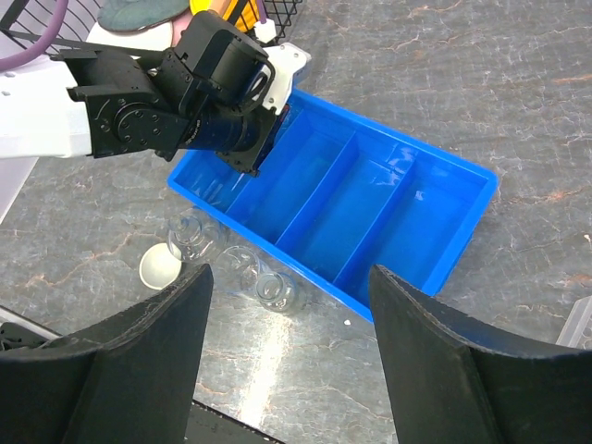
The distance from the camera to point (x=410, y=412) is 9.8 centimetres.
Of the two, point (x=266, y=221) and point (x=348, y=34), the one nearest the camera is point (x=266, y=221).
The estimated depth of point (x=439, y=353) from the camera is 7.8 centimetres.
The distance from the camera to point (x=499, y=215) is 43.4 centimetres.
